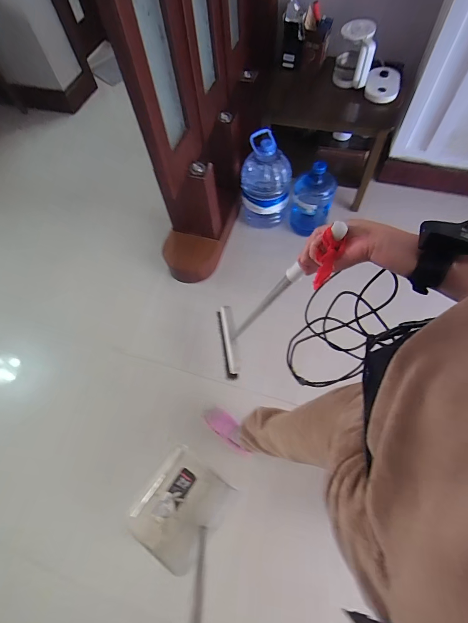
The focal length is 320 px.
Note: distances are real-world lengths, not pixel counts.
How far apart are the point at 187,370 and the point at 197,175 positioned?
2.614 ft

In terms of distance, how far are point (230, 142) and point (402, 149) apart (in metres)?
0.938

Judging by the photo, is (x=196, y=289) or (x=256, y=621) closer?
(x=256, y=621)

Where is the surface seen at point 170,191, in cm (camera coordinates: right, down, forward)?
(-25.1, -47.2, 126.1)

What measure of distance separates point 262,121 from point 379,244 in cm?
125.1

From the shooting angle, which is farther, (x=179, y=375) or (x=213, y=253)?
(x=213, y=253)

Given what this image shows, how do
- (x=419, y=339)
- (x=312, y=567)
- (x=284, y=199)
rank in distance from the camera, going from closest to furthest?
(x=419, y=339) → (x=312, y=567) → (x=284, y=199)

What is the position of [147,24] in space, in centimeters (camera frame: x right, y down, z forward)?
(-23.0, -76.2, 85.1)

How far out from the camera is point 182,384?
1.378m

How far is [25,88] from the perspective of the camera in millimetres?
2104

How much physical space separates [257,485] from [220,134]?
137.4 centimetres

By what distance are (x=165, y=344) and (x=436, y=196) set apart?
1608 mm

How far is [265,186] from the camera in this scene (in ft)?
5.030

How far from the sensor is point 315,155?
1.709 meters

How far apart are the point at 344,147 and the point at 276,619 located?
1910 mm

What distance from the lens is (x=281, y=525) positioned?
94.0cm

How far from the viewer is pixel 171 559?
88.0 centimetres

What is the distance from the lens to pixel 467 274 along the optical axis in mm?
396

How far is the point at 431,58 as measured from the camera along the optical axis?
4.652ft

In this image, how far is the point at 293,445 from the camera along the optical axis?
74.1 cm

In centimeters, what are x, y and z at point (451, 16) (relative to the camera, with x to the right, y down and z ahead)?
(87.1, -118.4, 128.8)

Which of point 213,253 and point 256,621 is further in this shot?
point 213,253

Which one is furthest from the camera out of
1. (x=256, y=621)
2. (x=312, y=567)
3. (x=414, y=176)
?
(x=414, y=176)
